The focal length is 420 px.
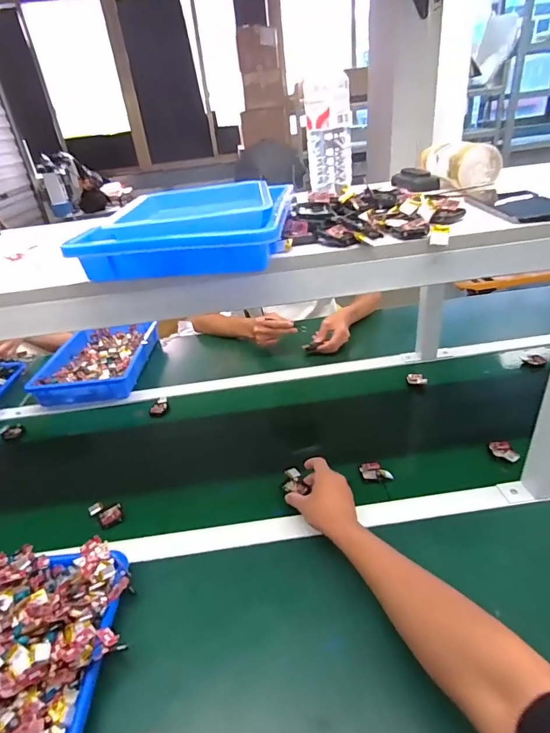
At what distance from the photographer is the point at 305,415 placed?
136.2 cm

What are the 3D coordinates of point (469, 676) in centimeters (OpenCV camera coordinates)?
(17.3, 27.5, 37.1)

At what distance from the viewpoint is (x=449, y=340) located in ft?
7.275

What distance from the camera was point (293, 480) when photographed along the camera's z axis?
690 mm

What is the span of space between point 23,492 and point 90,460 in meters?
0.185

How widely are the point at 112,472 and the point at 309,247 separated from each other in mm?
1056

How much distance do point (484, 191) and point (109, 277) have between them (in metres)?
0.554

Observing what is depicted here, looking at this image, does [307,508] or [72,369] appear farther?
[72,369]

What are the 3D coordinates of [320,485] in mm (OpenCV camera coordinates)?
(66, 173, 606)

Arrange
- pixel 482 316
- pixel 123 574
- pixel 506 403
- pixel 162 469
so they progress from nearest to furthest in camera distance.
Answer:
pixel 123 574 < pixel 506 403 < pixel 162 469 < pixel 482 316

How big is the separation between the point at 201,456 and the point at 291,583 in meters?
0.845

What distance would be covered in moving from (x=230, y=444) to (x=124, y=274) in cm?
104.7

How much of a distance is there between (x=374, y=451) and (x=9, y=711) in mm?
1011

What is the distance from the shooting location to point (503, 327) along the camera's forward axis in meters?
1.891

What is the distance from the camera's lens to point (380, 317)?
3.974 feet

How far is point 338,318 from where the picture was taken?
1.050m

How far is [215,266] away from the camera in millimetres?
410

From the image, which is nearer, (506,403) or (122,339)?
(506,403)

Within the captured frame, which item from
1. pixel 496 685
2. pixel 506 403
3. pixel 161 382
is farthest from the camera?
pixel 161 382

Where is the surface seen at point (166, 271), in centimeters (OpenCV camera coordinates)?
(-10.9, -9.6, 42.1)

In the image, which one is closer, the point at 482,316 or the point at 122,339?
the point at 122,339

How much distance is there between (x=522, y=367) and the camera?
3.071 ft

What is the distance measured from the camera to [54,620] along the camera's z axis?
49.8 cm
